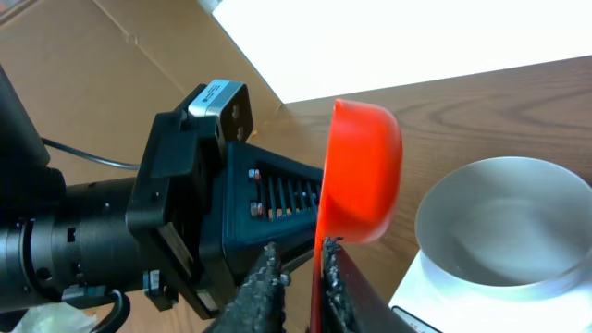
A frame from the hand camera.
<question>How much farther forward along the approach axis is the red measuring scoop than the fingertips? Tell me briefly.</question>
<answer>About 2.0 cm.</answer>
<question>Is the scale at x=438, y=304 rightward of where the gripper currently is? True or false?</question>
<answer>true</answer>
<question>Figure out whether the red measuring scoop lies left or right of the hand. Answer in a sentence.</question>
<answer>For the red measuring scoop, it's right.</answer>
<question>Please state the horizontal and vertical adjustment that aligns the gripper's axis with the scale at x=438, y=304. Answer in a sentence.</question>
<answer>Move 13.0 cm to the right and 15.3 cm down.</answer>
